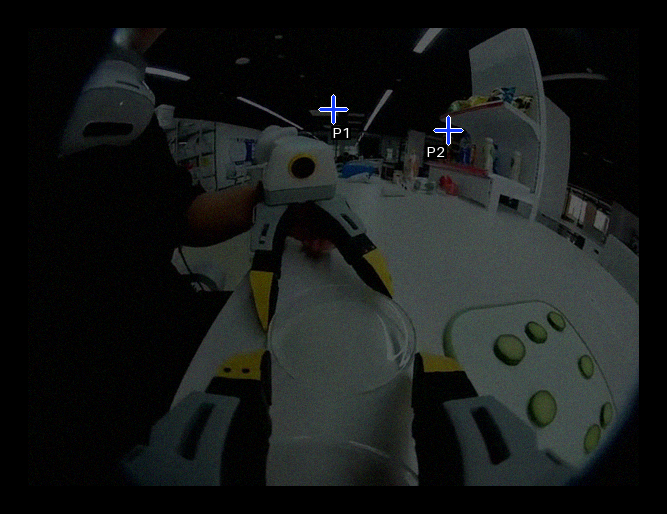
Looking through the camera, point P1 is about 490.2 centimeters away.
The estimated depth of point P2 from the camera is 445.2 centimeters.
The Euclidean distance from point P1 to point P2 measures 350.2 centimeters.
